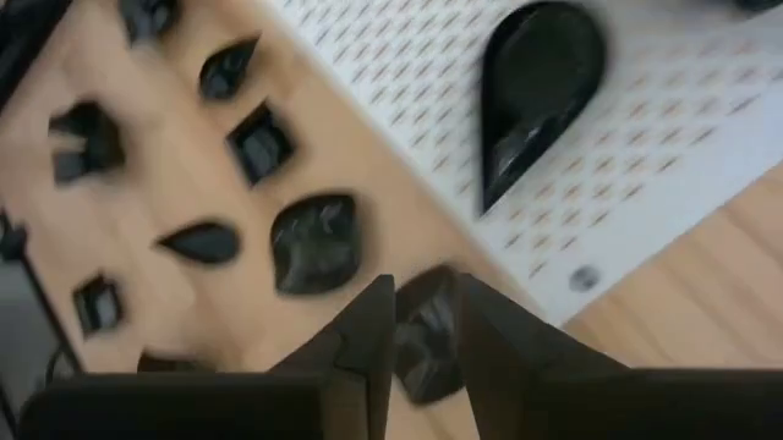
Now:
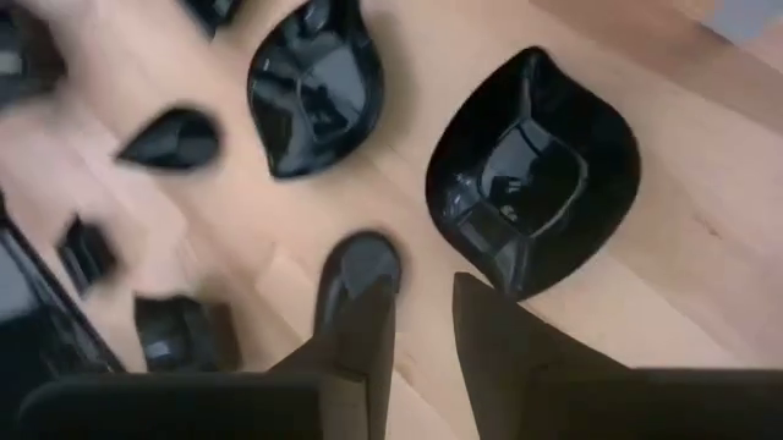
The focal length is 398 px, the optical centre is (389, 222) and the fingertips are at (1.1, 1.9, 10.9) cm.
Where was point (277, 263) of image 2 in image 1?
[263, 346]
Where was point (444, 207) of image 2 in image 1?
[394, 332]
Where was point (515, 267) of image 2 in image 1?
[424, 377]
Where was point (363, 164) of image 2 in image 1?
[341, 294]
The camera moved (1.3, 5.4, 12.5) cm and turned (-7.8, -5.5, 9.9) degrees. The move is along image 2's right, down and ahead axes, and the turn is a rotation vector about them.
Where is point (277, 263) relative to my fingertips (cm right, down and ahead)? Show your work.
In image 1: (263, 346)
Lens distortion: small
Corrected for the turn = (263, 346) rotated by (7.8, 5.5, -9.9) degrees = (324, 302)
Shift in x = 324 − 277 = 47 px
Pixels from centre = 324 − 389 = -65 px
Depth = (focal length × move right − pixels from centre × move ahead) ÷ shift = (398 × 1.3 − (-65) × 12.5) ÷ 47 = (517.4 − (-812.5)) ÷ 47 = 1329.9 ÷ 47 = 28.3 cm
Right of the camera = (x − centre x) × depth ÷ focal length = (277 − 389) × 28.3 ÷ 398 = -8.0 cm
Down from the camera = (y − centre y) × depth ÷ focal length = (263 − 222) × 28.3 ÷ 398 = 2.9 cm
From the fingertips = (right, down, depth) − fingertips = (-8.0, 2.9, 28.3) − (1.1, 1.9, 10.9) = (-9.1, 1.0, 17.4) cm
Between the fingers? no
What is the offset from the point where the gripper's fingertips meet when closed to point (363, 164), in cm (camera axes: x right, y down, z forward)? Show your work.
In image 1: (341, 294)
Lens distortion: small
Corrected for the turn = (341, 294) rotated by (7.8, 5.5, -9.9) degrees = (388, 243)
Shift in y = 243 − 164 = 79 px
Pixels from centre = 243 − 222 = 21 px
Depth = (focal length × move down − pixels from centre × move ahead) ÷ shift = (398 × 5.4 − 21 × 12.5) ÷ 79 = (2149.2 − 262.5) ÷ 79 = 1886.7 ÷ 79 = 23.9 cm
Right of the camera = (x − centre x) × depth ÷ focal length = (363 − 389) × 23.9 ÷ 398 = -1.6 cm
Down from the camera = (y − centre y) × depth ÷ focal length = (164 − 222) × 23.9 ÷ 398 = -3.5 cm
From the fingertips = (right, down, depth) − fingertips = (-1.6, -3.5, 23.9) − (1.1, 1.9, 10.9) = (-2.7, -5.4, 13.0) cm
Between the fingers? no
